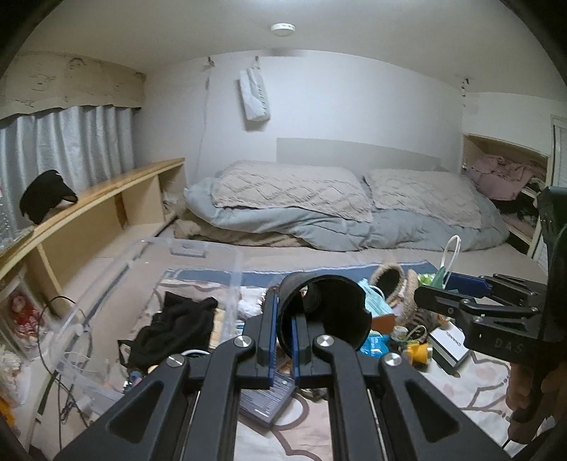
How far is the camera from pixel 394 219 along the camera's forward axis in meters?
0.843

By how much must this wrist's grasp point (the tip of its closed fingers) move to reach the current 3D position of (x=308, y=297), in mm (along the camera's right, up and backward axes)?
(18, -1, -10)

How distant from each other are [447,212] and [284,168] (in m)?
0.856

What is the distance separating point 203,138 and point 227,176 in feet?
1.379

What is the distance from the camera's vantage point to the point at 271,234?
870 mm

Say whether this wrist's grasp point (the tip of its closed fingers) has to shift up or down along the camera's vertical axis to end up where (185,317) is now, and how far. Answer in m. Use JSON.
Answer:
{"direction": "down", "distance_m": 0.115}

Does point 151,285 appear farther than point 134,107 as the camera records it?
No

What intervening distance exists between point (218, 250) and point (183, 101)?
107.1 centimetres

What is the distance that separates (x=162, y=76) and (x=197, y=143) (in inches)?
20.91

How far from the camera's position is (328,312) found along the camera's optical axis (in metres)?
0.128

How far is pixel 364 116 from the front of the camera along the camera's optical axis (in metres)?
1.050

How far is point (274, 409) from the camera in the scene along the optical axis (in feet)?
0.894

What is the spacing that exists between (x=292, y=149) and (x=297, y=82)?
40.4 cm

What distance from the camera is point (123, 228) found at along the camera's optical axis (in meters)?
0.917

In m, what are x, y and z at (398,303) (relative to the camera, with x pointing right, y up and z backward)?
(0.337, -0.172, -0.544)

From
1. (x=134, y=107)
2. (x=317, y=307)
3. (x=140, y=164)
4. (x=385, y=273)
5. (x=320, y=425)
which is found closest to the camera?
(x=317, y=307)

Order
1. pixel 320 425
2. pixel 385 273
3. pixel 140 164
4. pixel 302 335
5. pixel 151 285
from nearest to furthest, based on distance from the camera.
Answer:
pixel 302 335 → pixel 320 425 → pixel 385 273 → pixel 151 285 → pixel 140 164

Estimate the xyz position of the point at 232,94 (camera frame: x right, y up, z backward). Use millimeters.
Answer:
(-273, 825, -982)

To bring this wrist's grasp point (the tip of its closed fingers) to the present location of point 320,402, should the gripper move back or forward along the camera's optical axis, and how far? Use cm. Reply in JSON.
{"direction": "forward", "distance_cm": 18.7}

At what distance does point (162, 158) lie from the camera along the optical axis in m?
1.123

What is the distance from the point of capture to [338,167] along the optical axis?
3.544 feet

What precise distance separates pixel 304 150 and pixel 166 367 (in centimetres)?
123.8

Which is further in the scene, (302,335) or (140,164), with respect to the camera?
(140,164)

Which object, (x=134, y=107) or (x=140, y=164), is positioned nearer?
(x=134, y=107)

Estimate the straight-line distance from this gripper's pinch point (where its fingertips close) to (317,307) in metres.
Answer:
0.024

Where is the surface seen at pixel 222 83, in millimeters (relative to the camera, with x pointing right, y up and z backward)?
(-330, 895, -944)

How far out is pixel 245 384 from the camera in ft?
0.213
